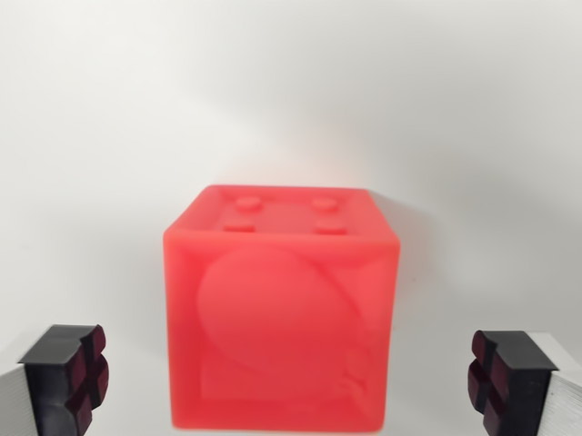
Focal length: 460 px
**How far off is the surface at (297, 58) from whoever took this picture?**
That's 14.1 centimeters.

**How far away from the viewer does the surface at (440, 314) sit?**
It's 16.7 centimeters away.

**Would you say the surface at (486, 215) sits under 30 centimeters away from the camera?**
Yes

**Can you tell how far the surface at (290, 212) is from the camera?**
Close to 12.7 centimeters.

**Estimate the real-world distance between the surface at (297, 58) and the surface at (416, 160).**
Around 5.0 centimeters.

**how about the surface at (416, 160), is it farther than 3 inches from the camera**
Yes

